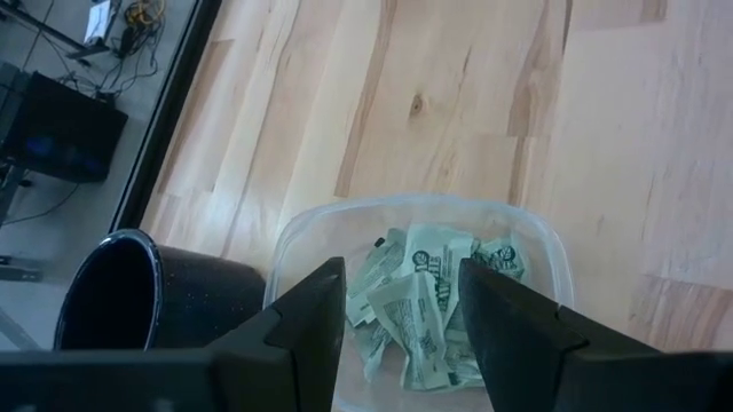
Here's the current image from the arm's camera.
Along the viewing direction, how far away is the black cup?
~18.1 centimeters.
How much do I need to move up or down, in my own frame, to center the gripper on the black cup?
Down: 4.7 centimeters.
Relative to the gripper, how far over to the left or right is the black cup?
Left: 11.4 centimeters.
